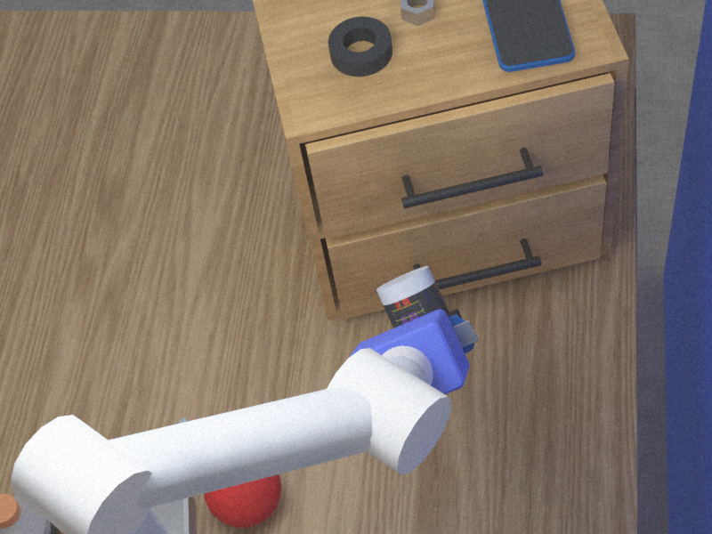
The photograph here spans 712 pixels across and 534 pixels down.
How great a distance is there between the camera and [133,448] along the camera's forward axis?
0.855 meters

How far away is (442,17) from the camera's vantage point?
1323 mm

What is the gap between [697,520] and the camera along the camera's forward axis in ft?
5.322

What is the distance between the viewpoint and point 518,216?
1.418m

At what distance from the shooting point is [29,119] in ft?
5.723

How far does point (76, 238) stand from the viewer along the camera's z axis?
5.344ft

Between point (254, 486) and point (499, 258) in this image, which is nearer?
point (254, 486)

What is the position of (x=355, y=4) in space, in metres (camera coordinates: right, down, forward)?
(0.000, -0.263, 1.346)

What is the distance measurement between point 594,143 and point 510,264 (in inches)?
6.64

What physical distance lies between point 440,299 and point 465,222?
0.729 ft

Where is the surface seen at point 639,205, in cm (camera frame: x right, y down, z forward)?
(49.2, -10.7, 233.4)

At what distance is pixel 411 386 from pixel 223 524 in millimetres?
546

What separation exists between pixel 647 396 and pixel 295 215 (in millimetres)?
789

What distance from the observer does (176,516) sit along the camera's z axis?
140.7cm

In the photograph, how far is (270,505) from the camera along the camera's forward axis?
1357mm

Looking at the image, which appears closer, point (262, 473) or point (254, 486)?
point (262, 473)

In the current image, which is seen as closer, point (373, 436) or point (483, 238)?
point (373, 436)
